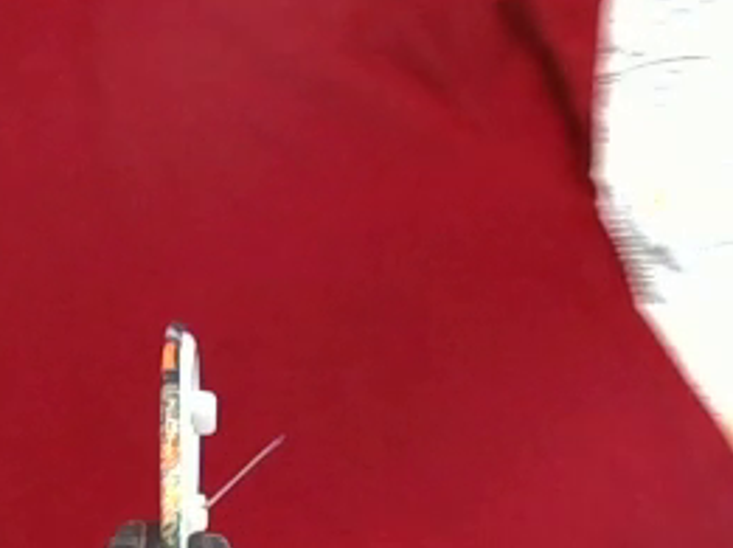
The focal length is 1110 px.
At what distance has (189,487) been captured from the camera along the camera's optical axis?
134 mm

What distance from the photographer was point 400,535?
0.421m

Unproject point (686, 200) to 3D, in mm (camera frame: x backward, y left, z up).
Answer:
(-522, -138, 30)

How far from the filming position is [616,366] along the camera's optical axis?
475mm

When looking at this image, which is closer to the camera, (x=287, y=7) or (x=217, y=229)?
(x=217, y=229)

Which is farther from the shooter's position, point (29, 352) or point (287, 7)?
point (287, 7)

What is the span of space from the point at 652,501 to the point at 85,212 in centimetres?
25.5

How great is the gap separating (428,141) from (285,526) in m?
0.176

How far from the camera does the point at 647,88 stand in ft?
1.763

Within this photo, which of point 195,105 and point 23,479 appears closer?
point 23,479

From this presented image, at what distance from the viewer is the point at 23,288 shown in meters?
0.409

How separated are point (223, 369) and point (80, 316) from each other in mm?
59

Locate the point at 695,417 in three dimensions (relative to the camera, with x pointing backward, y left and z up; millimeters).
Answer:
(-477, -134, -61)

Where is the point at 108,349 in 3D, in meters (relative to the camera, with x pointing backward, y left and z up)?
(-0.410, 0.098, -0.028)

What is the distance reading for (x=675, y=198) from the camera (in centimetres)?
52.0

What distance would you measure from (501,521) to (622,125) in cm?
19.3

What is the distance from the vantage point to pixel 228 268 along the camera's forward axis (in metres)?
0.438

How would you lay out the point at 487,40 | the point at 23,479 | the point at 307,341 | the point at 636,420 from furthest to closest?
the point at 487,40 → the point at 636,420 → the point at 307,341 → the point at 23,479

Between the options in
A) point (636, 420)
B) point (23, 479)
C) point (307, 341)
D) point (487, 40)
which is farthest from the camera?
point (487, 40)

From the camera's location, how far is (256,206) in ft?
1.480

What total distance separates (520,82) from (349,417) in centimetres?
17.3

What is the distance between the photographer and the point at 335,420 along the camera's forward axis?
430mm
